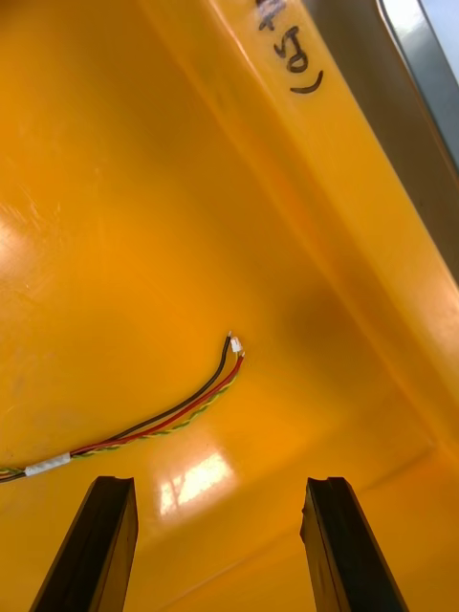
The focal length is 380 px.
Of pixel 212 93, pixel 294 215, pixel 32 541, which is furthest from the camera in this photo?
pixel 32 541

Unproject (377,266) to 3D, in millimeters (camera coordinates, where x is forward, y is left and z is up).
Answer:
(92, -38, 10)

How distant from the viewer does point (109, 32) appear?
0.129 meters

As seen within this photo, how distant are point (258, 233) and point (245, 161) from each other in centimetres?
2.8

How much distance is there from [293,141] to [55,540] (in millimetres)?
224

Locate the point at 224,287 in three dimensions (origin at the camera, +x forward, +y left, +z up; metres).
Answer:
(0.159, -0.001, 0.008)

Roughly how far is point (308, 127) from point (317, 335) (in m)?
0.105

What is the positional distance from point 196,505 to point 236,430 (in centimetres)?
5.0

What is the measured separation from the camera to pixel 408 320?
100 mm

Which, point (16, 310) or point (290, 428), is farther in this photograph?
point (290, 428)

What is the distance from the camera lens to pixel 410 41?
0.134 m

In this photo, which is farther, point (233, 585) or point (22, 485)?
point (233, 585)

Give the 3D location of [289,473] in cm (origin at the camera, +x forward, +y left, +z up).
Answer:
(19.2, -3.5, -8.6)

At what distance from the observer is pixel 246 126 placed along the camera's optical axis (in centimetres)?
12.2

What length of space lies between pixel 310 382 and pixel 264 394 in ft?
0.073

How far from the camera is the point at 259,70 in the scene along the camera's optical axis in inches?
3.02

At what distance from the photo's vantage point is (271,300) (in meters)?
0.162

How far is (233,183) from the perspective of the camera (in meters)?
0.146

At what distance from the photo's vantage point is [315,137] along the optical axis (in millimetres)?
81

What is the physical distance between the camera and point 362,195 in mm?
86

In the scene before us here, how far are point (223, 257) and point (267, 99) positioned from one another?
0.080 meters

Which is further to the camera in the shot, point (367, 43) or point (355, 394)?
point (355, 394)

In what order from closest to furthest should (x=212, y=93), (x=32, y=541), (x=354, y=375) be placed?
1. (x=212, y=93)
2. (x=354, y=375)
3. (x=32, y=541)
